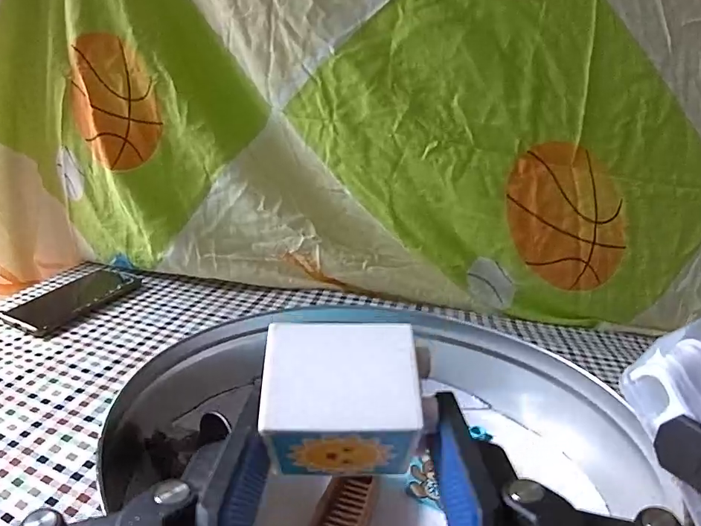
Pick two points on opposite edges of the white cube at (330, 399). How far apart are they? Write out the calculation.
True size ~ 3.8 cm
Endpoints: (260, 399), (421, 399)
Size in pixels = 421 - 260 = 161 px
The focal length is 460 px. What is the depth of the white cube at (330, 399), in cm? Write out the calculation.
Depth = focal length * true size / size in pixels = 460 * 3.8 / 161 = 10.9 cm
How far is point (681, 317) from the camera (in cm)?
46.6
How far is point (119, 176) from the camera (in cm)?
44.9
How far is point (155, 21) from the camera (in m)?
0.404
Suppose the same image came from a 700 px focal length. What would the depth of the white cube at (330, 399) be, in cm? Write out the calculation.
Depth = focal length * true size / size in pixels = 700 * 3.8 / 161 = 16.5 cm
